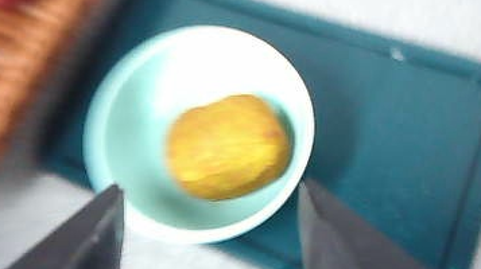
Query: Were the dark flat rectangular tray at x=400, y=141 exchanged with an item placed at the very middle of the picture, in which direction, left or right, would the item be carried?
Result: Right
Query: Which side of the teal bowl at x=128, y=127 would you tap to send it away from the middle of the picture, right or left?
Result: Right
